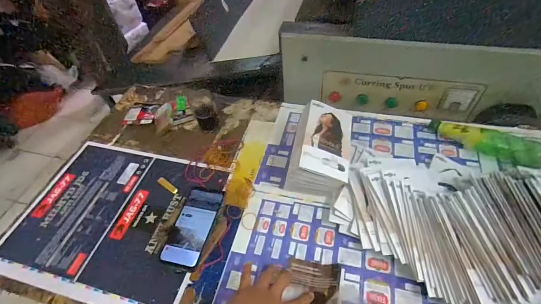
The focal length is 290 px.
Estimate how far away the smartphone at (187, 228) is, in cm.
54.9
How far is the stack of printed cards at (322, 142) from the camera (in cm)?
62.5
